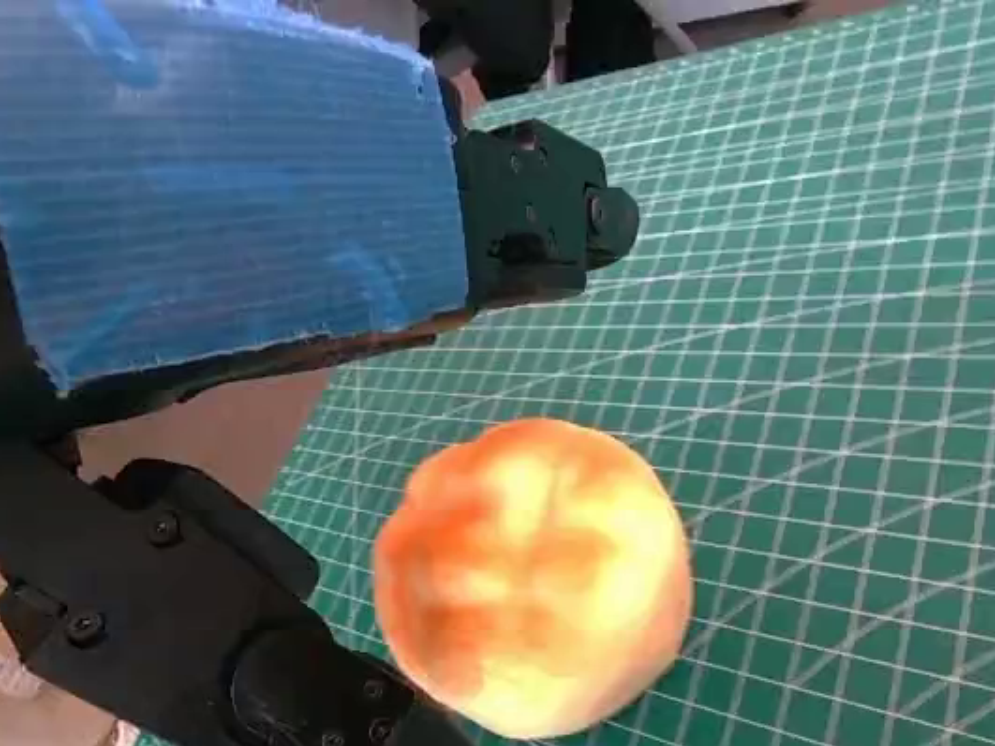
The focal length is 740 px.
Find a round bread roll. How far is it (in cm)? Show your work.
Pixel: (534, 561)
Opposite edges: (393, 650), (673, 510)
Size in pixels = √((673 − 393)² + (650 − 510)²) = 313 px
Real size ≈ 7.1 cm
Distance from the camera = focal length × real size / size in pixels = 740 × 7.1 / 313 = 16.8 cm
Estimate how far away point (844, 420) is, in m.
0.18
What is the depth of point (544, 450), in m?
0.17
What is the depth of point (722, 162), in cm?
25.1
